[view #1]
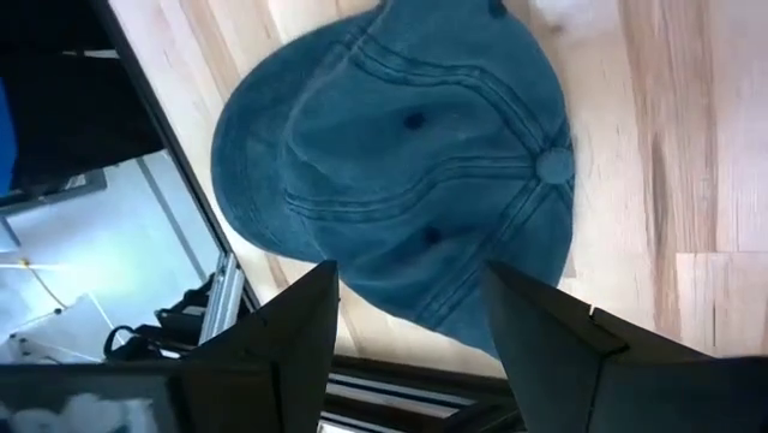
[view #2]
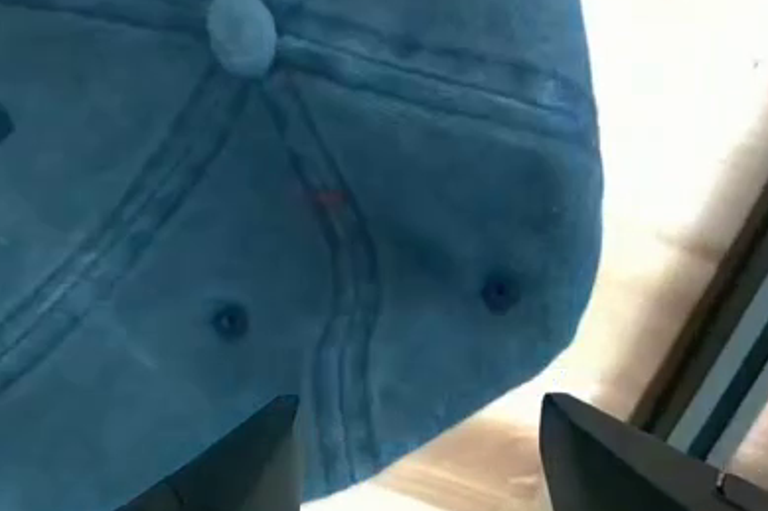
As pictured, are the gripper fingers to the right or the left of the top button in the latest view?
right

